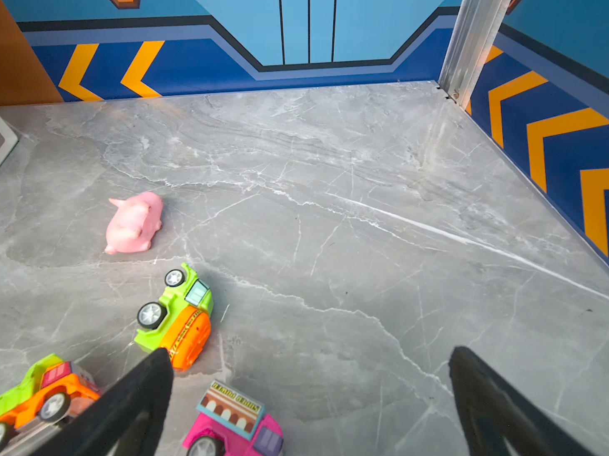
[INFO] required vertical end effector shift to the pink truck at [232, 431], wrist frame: 5 cm down
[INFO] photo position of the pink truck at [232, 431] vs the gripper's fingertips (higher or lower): lower
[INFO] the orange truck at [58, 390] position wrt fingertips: 12 cm to the left, then 5 cm down, then 2 cm forward
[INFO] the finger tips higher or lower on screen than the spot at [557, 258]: lower
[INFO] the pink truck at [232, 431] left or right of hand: left
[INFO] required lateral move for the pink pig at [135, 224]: left
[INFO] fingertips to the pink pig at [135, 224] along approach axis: 11 cm
